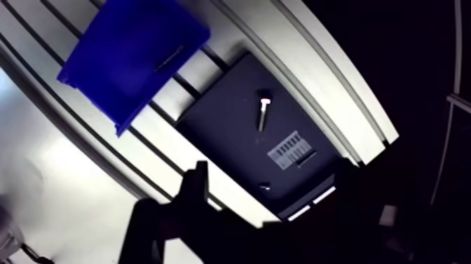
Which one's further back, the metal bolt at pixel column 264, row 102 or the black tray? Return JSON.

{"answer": "black tray"}

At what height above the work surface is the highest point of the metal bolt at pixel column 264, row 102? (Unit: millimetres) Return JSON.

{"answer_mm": 22}

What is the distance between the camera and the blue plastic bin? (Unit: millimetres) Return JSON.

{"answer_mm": 308}

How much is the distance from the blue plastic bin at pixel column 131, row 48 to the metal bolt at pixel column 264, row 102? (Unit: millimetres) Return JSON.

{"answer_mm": 176}

